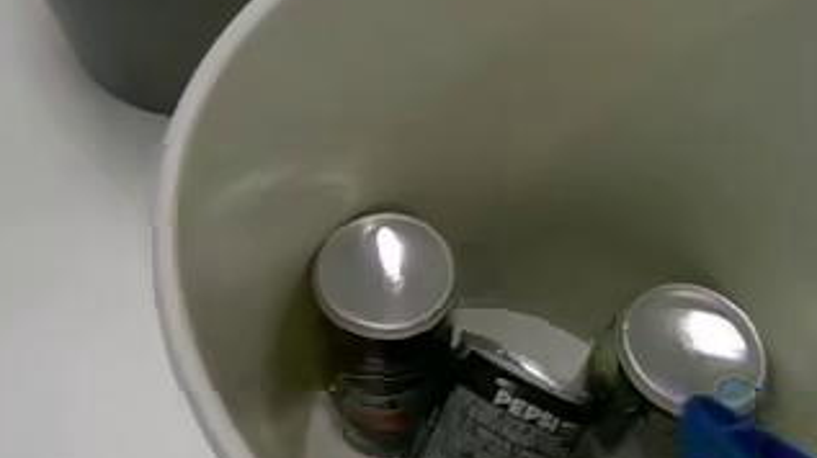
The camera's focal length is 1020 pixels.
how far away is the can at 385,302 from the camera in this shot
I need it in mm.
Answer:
341 millimeters.
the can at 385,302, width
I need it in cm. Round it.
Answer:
4 centimeters.
